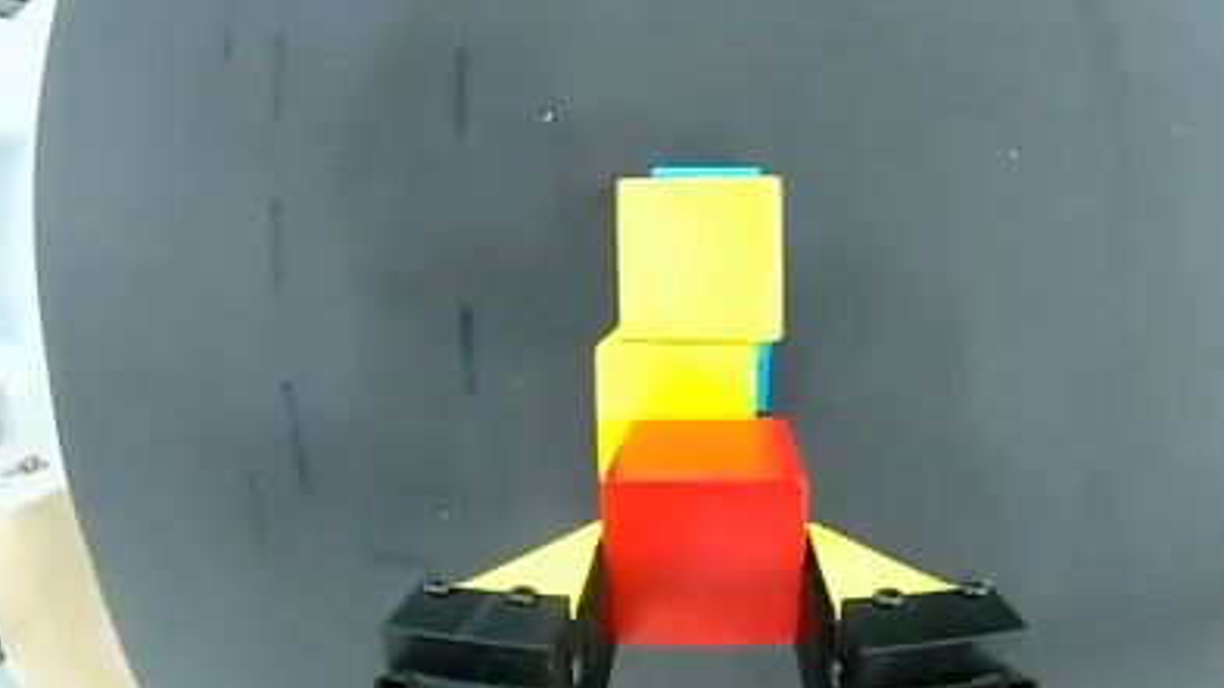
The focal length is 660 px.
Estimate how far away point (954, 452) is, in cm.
21.0
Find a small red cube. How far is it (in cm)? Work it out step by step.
Location: (705, 524)
Edges: (605, 530), (808, 530)
Size in the image = 808 − 605 = 203 px
True size ≈ 3.1 cm
Distance = focal length × true size / size in the image = 660 × 3.1 / 203 = 10.1 cm
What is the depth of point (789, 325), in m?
0.209
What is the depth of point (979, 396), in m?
0.208
